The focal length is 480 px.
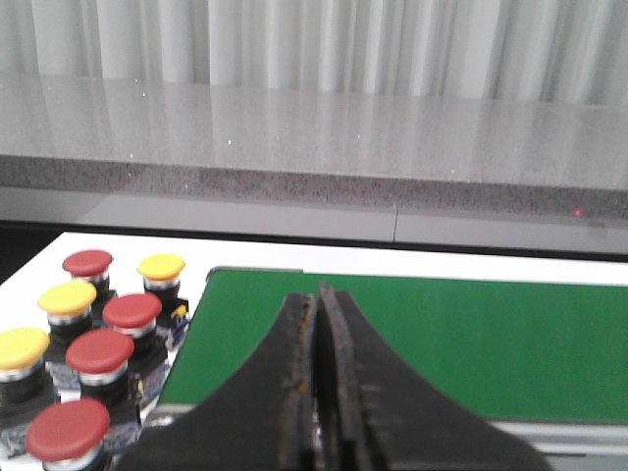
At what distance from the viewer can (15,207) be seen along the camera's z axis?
23.92 inches

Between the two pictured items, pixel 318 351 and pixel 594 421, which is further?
pixel 594 421

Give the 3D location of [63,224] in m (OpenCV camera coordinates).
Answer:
(-0.320, 0.013, 0.616)

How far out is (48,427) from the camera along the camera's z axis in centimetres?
24.2

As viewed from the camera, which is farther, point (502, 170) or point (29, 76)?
point (29, 76)

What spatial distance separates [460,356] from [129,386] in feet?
0.715

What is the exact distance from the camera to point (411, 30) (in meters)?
1.107

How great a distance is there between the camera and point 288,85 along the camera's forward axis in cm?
115.0

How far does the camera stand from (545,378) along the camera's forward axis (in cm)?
29.6

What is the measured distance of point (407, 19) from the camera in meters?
1.104

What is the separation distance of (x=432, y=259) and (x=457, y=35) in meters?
0.733

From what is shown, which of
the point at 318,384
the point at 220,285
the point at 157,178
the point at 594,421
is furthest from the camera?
the point at 157,178

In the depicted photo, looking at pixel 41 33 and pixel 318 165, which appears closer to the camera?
pixel 318 165

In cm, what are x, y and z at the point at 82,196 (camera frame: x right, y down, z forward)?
(-28.5, -2.1, 59.5)

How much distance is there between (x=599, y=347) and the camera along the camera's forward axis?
0.324 metres

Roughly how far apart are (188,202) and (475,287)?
1.167 ft

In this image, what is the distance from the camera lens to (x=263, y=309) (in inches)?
13.82

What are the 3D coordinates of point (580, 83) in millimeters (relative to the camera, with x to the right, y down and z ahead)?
(609, -298, 1113)

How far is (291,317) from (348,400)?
0.105 ft

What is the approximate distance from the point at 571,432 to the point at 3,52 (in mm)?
1316

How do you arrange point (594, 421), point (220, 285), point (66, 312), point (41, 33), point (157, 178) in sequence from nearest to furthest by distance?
point (594, 421) < point (66, 312) < point (220, 285) < point (157, 178) < point (41, 33)

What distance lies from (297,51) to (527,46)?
1.717ft

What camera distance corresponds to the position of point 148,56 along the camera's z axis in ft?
3.713
